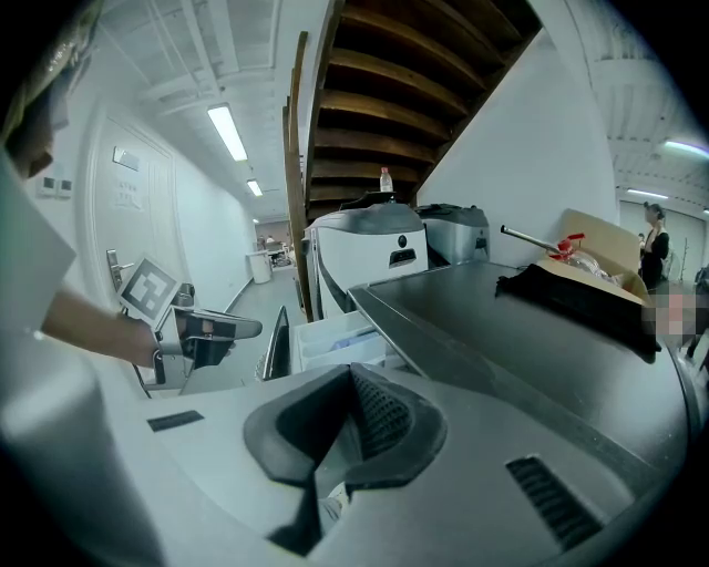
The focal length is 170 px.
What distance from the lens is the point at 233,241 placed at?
2978 millimetres

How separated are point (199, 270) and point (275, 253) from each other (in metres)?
2.301

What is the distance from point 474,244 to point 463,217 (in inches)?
7.30

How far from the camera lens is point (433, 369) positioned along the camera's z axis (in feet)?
0.449

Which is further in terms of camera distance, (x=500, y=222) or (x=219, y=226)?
(x=219, y=226)

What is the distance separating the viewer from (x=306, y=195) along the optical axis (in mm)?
1374

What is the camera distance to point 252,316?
2.239 m

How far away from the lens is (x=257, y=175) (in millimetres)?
3052

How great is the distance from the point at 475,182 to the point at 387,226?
110.5cm

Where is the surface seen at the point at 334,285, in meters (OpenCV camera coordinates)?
(-0.089, 0.015, 0.736)

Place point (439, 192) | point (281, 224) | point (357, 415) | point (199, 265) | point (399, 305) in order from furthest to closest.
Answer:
point (281, 224) > point (199, 265) > point (439, 192) > point (399, 305) > point (357, 415)

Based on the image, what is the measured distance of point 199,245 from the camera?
6.036 ft

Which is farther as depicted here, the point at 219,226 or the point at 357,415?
the point at 219,226

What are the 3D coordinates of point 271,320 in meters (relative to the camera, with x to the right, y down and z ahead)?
(-1.092, 0.517, 2.069)

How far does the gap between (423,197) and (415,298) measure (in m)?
1.715

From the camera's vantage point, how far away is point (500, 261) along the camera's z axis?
104.7 centimetres

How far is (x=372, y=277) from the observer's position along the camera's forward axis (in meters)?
0.661
